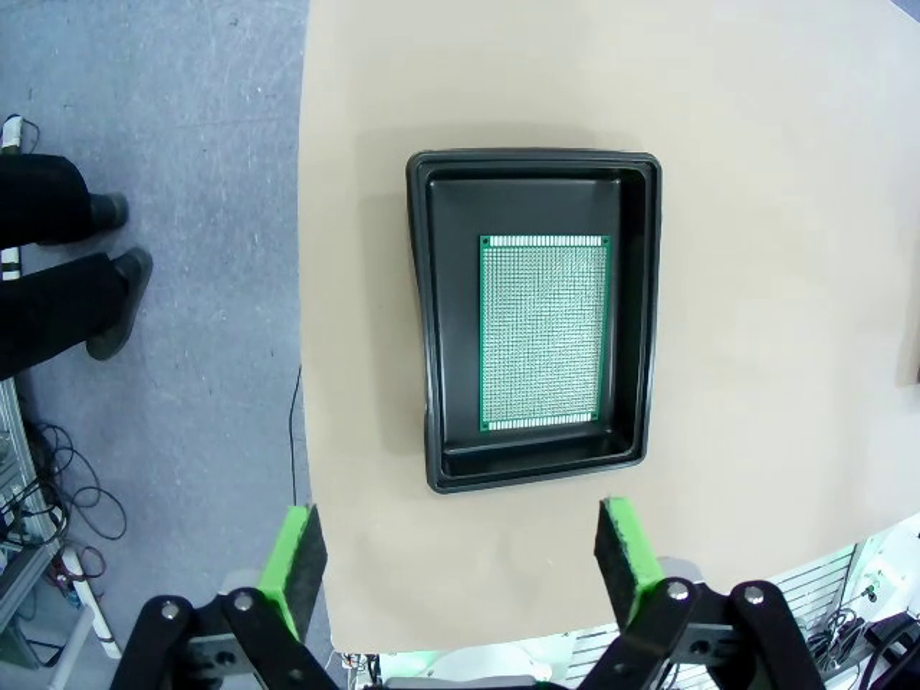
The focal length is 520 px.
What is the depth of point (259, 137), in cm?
97.8
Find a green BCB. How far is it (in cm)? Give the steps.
Position in the image: (542, 331)
Edges: (545, 235), (545, 426)
Span in the image = 426 - 235 = 191 px
Physical span ≈ 11.9 cm
Distance = focal length × physical span / span in the image = 520 × 11.9 / 191 = 32.4 cm
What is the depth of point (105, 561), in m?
1.196
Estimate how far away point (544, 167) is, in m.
0.253
